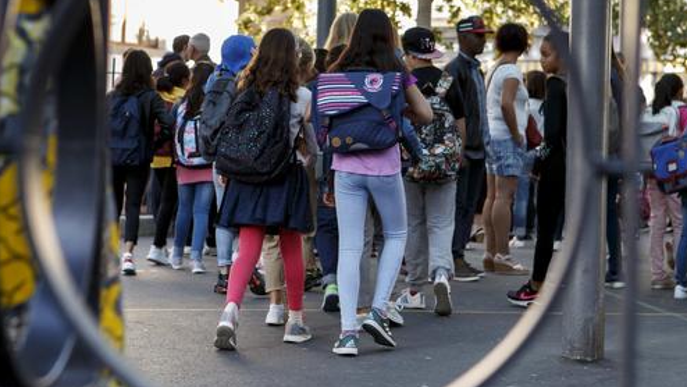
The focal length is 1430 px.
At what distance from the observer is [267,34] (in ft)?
23.6

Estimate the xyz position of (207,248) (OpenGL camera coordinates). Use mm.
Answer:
(-1205, -488, -12713)

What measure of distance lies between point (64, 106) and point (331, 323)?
6.00m

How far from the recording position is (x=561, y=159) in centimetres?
892

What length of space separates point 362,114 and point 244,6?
69.7ft

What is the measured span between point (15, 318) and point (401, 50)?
17.7 feet

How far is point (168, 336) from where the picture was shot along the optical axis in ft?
24.9

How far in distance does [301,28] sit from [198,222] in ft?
57.3

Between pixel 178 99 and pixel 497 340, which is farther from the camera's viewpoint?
pixel 178 99

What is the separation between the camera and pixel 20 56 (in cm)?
240

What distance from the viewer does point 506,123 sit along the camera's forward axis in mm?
10619

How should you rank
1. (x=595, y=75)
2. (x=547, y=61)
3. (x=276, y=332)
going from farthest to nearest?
1. (x=547, y=61)
2. (x=276, y=332)
3. (x=595, y=75)

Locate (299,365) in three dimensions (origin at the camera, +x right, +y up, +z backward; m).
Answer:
(-0.21, -0.81, -6.77)

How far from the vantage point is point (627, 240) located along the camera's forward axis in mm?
1837

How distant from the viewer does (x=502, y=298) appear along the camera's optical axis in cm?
943

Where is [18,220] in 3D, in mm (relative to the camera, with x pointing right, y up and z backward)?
(-538, -45, -2375)

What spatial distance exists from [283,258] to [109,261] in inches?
202

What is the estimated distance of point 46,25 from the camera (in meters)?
2.37

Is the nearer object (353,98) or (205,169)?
(353,98)

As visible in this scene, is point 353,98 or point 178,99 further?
point 178,99

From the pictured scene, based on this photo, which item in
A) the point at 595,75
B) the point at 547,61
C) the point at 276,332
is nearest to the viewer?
the point at 595,75

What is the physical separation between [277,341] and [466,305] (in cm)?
190

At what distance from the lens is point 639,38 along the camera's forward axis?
1.85 metres
